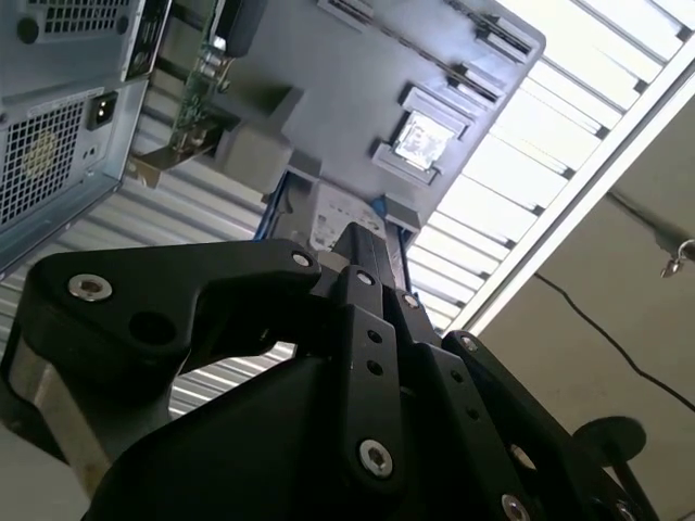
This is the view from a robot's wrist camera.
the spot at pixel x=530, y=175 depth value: 14.4 in.
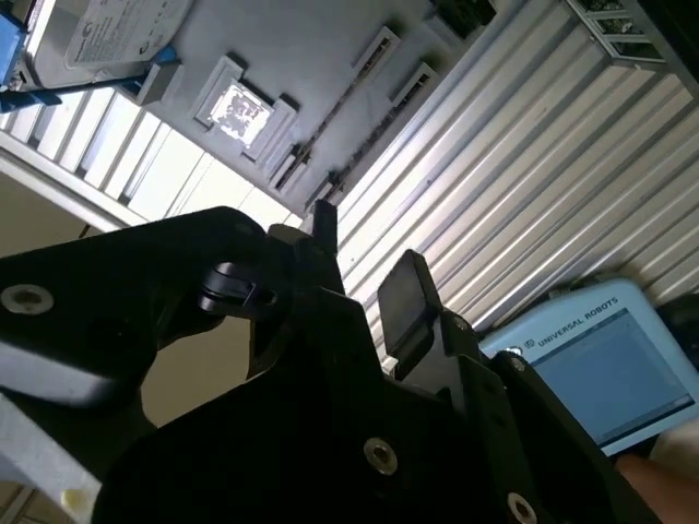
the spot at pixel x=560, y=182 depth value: 14.4 in.
